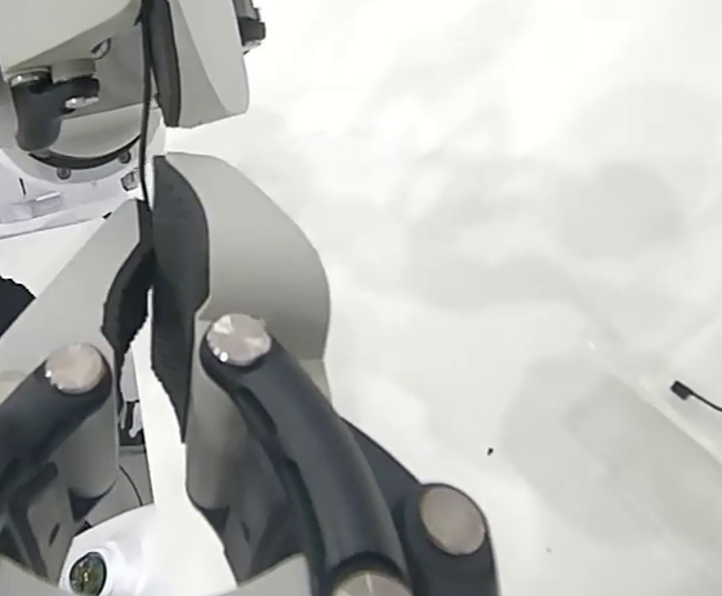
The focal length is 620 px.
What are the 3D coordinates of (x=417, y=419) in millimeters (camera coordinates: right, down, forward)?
(18, 46, 261)

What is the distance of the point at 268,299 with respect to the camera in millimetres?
91

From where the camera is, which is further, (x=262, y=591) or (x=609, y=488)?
(x=609, y=488)

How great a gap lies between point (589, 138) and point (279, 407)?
0.22 m

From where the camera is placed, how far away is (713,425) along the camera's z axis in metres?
0.21

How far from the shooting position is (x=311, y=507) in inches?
2.86

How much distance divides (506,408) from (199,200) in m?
0.17

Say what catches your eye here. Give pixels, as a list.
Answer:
- thin black plastic zip tie (145, 53)

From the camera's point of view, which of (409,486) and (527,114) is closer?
(409,486)

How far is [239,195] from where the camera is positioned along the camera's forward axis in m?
0.10

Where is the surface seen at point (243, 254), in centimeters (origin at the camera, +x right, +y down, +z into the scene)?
(-1.7, -0.5, 9.2)

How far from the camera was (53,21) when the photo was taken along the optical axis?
96 mm

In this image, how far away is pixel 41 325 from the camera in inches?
3.34

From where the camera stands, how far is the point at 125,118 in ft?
0.54

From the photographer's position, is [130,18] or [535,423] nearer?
[130,18]

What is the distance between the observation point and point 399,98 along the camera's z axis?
32.0 cm
